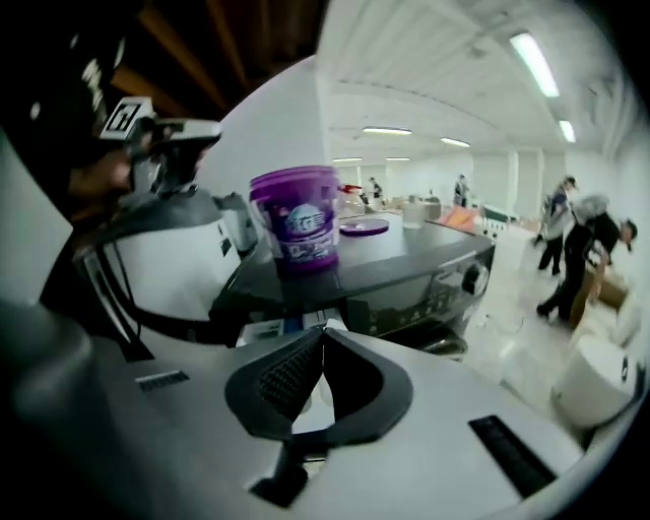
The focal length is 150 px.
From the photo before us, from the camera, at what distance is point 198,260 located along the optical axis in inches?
13.69

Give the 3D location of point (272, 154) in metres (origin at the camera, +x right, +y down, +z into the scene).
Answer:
(-0.497, -0.941, 1.239)

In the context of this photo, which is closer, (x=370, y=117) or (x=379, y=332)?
(x=379, y=332)

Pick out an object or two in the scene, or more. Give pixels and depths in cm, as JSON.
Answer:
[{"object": "drawer", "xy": [267, 328], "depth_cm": 20.8}, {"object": "tub", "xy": [298, 219], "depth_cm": 22.0}]

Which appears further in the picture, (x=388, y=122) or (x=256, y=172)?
(x=388, y=122)

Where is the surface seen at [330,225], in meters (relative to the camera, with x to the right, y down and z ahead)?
(0.008, -0.049, 0.251)

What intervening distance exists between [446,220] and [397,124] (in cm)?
248.6

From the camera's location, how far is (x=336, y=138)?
351.8 cm

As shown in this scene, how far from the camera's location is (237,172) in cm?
120.8

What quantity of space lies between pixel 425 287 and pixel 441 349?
5.44 inches

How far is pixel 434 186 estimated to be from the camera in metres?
4.393

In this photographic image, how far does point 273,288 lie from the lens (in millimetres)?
237

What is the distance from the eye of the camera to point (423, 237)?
335mm

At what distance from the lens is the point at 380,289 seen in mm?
192

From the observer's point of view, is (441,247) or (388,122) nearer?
(441,247)

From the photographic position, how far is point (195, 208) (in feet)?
1.190

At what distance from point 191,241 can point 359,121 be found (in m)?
3.894

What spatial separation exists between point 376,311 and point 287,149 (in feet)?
5.155
